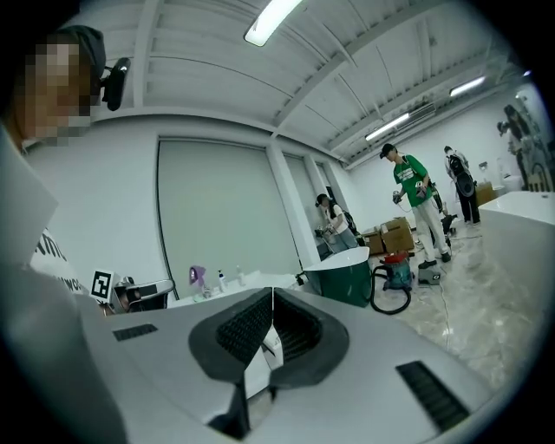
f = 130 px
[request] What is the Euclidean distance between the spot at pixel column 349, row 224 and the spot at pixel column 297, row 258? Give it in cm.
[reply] 110.2 centimeters
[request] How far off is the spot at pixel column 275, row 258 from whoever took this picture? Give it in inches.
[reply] 62.7 inches
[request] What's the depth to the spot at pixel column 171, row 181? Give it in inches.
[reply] 43.1 inches
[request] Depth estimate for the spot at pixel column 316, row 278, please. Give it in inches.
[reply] 45.4 inches
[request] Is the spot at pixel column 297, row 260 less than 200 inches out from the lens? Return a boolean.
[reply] true
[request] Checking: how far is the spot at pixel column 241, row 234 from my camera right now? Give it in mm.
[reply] 1420 millimeters
